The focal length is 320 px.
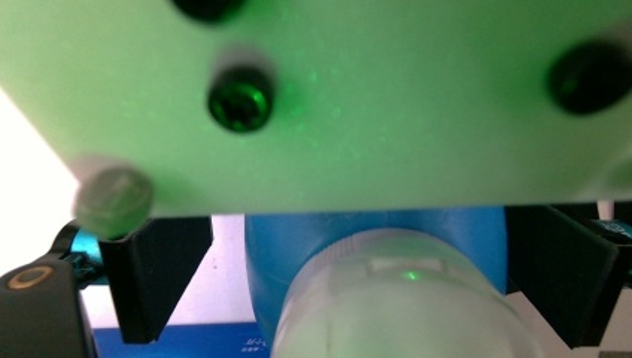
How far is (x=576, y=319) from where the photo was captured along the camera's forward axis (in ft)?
0.235

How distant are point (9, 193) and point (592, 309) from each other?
1.303 ft

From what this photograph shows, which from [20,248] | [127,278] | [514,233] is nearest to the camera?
[127,278]

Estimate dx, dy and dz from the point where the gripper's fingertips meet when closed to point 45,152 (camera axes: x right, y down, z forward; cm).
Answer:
(-24.2, -3.0, 16.2)

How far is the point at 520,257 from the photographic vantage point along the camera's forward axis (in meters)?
0.087

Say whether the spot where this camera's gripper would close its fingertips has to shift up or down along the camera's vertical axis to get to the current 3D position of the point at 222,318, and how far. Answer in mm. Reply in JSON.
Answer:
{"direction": "down", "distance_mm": 122}

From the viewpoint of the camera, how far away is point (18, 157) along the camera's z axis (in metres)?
0.279

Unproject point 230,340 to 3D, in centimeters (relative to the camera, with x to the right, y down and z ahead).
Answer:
(-7.3, 13.7, 27.3)

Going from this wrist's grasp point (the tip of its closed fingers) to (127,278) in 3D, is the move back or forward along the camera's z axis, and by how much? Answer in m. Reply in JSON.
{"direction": "back", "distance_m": 0.045}

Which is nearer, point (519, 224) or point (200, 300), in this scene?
point (519, 224)

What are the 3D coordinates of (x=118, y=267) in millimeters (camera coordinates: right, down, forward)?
(-41, 18, 67)

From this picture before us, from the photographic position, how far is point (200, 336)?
28.4cm

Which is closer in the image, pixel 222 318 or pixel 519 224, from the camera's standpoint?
pixel 519 224

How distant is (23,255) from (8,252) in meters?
0.014

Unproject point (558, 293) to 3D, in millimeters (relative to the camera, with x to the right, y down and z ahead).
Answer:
(57, 27, 76)

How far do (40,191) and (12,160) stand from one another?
0.035 meters

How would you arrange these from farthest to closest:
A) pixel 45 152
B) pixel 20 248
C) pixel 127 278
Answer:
1. pixel 20 248
2. pixel 45 152
3. pixel 127 278

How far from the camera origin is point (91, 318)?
12.06 inches

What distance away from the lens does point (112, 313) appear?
305 millimetres

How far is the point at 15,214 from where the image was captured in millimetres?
290

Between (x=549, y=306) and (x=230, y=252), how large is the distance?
24.8 cm

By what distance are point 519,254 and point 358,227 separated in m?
0.050

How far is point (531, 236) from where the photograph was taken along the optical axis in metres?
0.083

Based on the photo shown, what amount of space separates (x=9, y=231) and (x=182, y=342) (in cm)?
19.0

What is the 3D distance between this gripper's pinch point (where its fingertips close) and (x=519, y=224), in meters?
0.053

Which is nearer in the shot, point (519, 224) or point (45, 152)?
point (519, 224)

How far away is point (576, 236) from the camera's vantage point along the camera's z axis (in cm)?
7.0
